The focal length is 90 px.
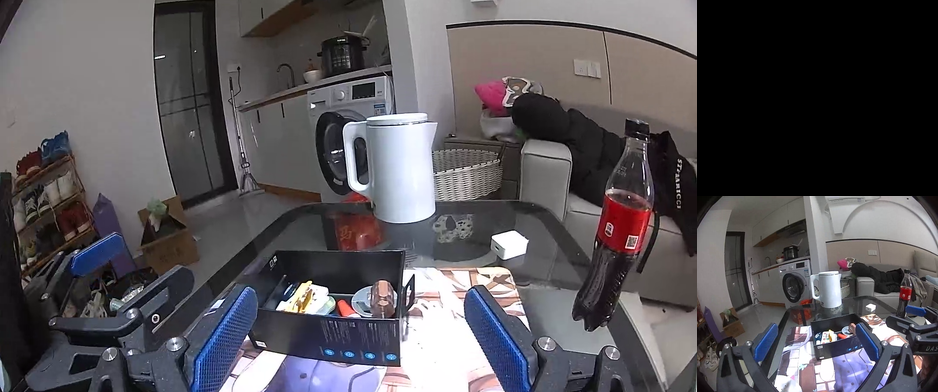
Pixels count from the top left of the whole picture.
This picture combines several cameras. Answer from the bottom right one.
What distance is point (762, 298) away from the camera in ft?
6.89

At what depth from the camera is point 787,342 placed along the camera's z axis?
31.6cm

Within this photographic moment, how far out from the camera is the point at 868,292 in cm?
91.0

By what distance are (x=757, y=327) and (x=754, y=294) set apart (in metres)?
1.26

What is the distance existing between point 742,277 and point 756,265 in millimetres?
561

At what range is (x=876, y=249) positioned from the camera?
4.247ft

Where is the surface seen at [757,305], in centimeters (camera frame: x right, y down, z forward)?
(-160.2, 24.7, 212.5)

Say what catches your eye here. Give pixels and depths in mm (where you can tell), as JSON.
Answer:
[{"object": "black open box", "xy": [838, 346], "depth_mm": 223}, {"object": "yellow clip", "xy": [831, 335], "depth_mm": 297}, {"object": "white disc", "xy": [845, 330], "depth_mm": 324}, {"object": "white kettle", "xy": [829, 289], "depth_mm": 556}, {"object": "cola bottle", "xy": [904, 294]}]

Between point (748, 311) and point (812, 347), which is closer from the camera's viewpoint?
point (812, 347)

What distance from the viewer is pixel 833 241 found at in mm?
1560

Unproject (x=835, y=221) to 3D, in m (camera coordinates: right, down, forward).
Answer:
(0.350, -1.461, 1.349)

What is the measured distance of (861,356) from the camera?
0.21 metres

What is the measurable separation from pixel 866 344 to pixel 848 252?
177.1 centimetres

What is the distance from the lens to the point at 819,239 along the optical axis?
1.30 meters

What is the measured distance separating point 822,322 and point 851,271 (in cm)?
109.1

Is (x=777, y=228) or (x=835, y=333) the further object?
(x=777, y=228)

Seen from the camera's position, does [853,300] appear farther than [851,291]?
No

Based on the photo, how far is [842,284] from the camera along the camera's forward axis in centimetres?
134.5
